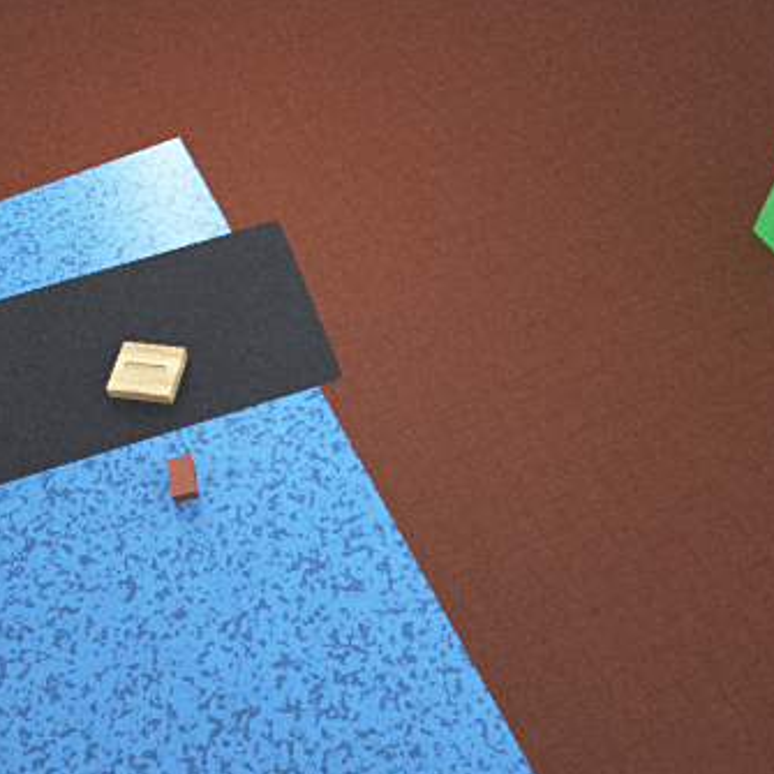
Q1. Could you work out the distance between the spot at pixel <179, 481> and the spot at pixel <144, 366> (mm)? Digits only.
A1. 158

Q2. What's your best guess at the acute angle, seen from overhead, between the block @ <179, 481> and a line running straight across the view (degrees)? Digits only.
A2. 75

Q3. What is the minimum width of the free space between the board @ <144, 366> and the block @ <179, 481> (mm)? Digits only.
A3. 77

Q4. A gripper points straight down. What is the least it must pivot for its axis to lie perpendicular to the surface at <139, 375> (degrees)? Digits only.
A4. 5

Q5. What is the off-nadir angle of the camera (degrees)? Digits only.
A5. 34

